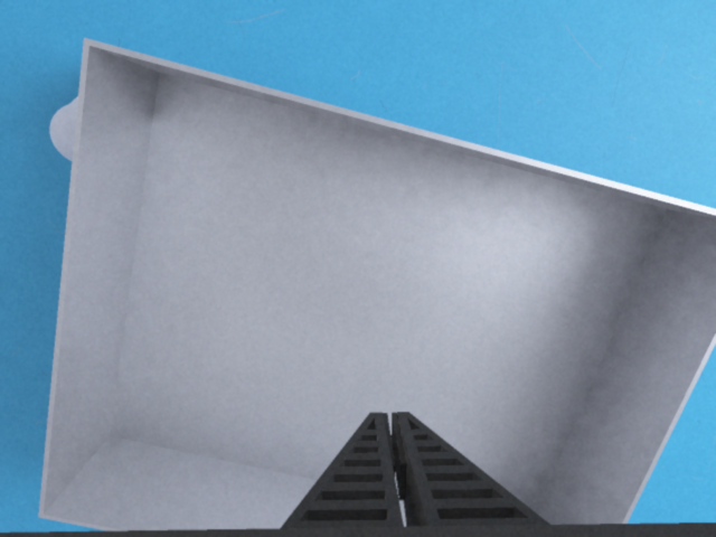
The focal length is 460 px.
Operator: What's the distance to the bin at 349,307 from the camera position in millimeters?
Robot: 259 mm
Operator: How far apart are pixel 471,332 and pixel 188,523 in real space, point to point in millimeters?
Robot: 181 mm
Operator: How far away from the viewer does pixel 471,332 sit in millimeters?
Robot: 263 mm
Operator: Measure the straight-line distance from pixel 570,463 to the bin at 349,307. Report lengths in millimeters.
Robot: 163 mm
